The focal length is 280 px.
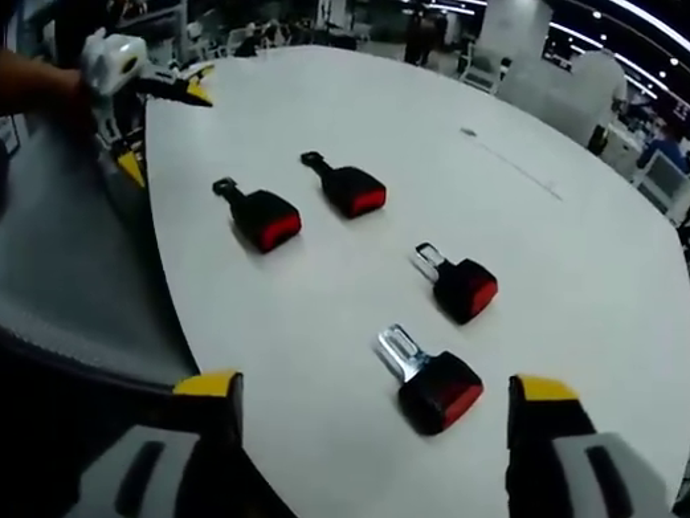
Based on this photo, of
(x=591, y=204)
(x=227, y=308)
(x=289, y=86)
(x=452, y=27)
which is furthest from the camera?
(x=452, y=27)

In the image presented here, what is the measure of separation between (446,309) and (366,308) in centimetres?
7.3

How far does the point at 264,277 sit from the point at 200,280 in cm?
6.3

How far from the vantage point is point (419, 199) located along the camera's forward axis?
1.115 ft

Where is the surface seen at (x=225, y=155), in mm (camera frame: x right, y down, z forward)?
(-190, -161, 394)

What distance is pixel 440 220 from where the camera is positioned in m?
0.315

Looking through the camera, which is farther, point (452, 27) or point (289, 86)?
point (452, 27)

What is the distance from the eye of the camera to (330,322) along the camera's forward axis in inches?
8.71

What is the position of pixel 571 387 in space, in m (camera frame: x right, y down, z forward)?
(0.209, 0.122, 0.177)

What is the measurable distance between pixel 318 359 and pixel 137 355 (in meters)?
0.148

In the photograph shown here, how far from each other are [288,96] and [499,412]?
74.2cm

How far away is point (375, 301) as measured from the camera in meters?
0.237

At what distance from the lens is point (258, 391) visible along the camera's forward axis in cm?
17.9

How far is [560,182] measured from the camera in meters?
0.445

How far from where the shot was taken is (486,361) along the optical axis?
7.94 inches

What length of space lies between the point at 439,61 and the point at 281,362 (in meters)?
4.588

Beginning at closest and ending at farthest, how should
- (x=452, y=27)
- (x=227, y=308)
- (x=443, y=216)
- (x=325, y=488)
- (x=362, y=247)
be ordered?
(x=325, y=488)
(x=227, y=308)
(x=362, y=247)
(x=443, y=216)
(x=452, y=27)

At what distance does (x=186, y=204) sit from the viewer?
12.19 inches

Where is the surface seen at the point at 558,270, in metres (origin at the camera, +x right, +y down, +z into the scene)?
(0.262, 0.015, 0.274)

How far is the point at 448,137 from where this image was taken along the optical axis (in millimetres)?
499

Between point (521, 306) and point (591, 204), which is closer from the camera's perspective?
point (521, 306)

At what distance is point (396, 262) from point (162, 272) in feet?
0.801

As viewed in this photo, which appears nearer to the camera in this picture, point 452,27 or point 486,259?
point 486,259
